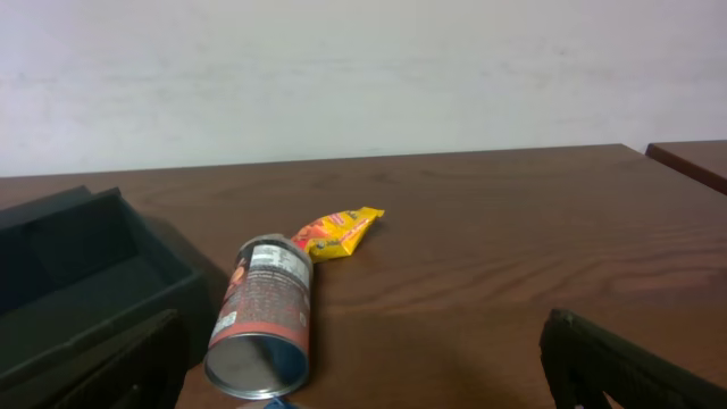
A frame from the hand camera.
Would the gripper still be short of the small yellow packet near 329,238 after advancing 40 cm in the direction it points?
no
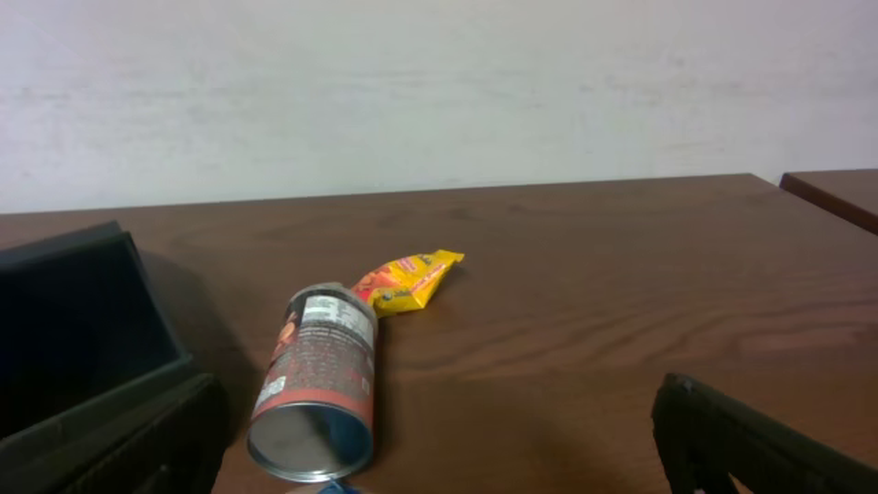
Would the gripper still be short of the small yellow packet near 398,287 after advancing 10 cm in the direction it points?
yes
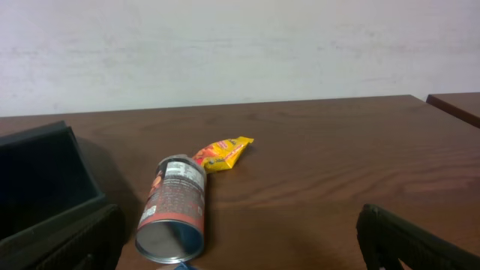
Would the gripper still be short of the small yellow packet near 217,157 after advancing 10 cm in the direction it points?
yes
